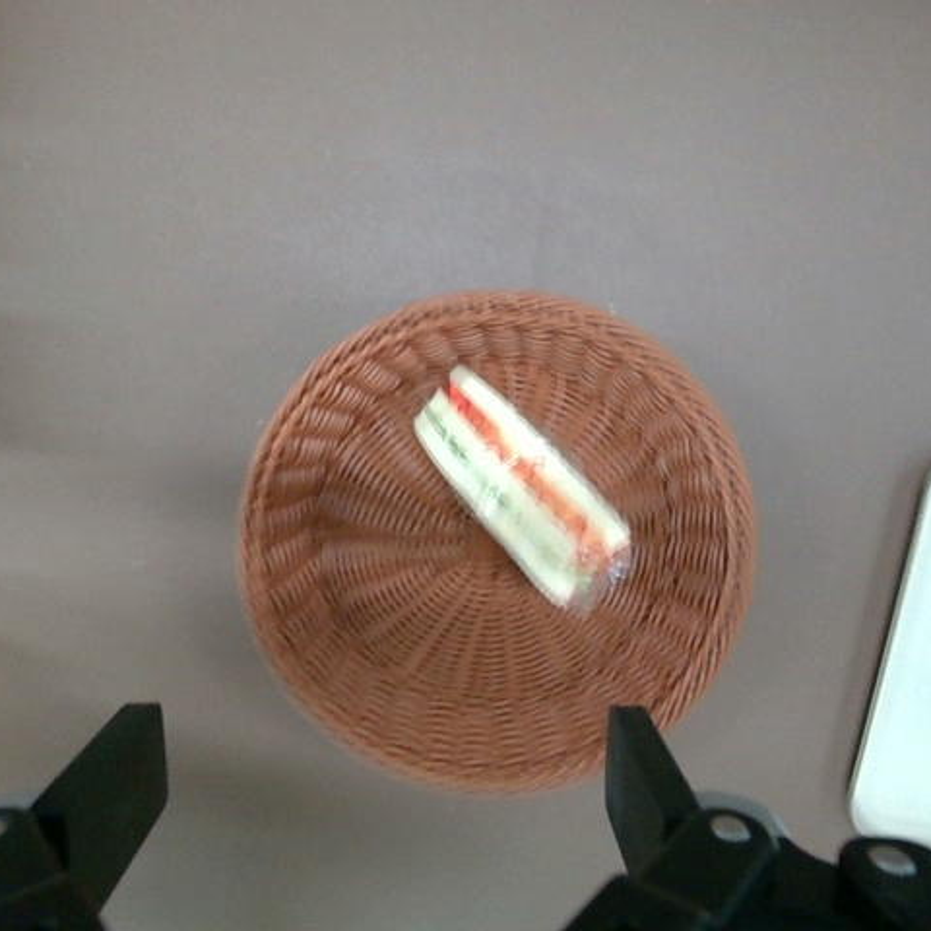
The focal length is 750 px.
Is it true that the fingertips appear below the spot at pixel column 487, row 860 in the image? no
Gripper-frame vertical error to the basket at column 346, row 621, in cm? 9.4 down
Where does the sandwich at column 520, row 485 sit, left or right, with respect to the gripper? right
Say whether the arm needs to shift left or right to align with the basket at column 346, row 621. left
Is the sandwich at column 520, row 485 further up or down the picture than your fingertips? up
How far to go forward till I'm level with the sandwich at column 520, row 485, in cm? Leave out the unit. 22.3
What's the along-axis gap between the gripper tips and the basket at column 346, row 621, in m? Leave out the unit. 0.309
